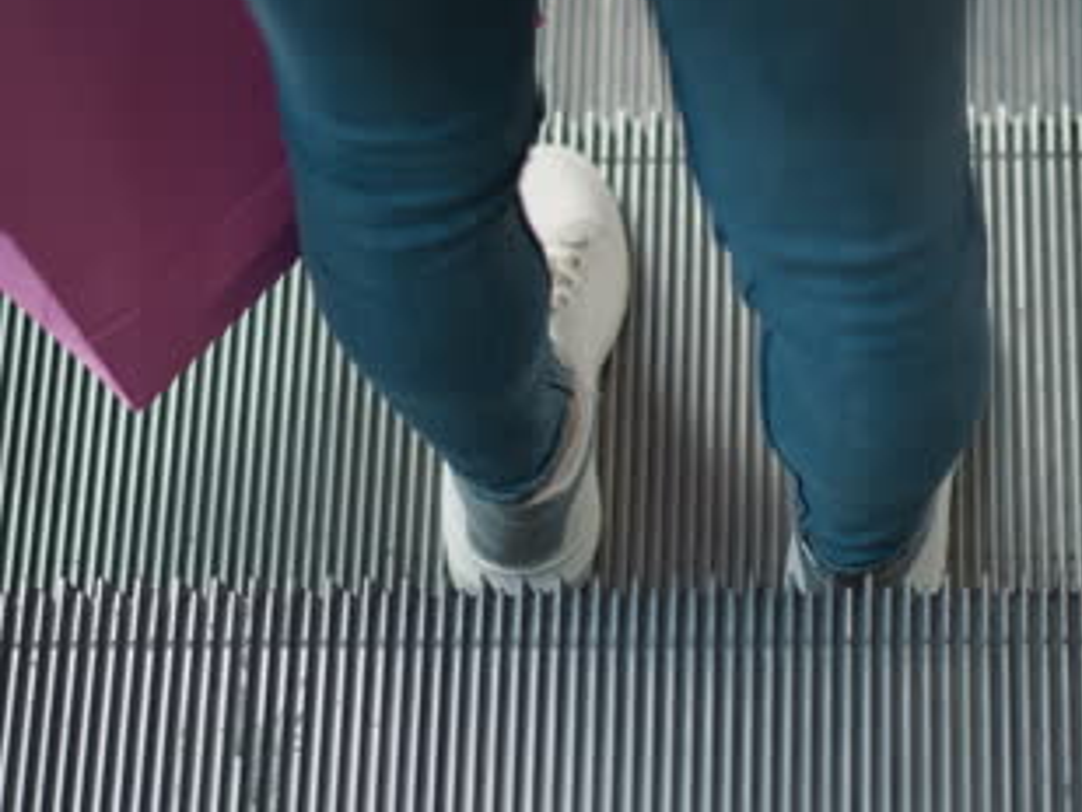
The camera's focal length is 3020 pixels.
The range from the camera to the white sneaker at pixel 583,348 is 5.2 ft.
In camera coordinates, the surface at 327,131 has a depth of 3.8 ft.
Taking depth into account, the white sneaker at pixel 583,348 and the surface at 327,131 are 1.4 ft apart.
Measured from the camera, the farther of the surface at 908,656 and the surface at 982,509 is the surface at 982,509.
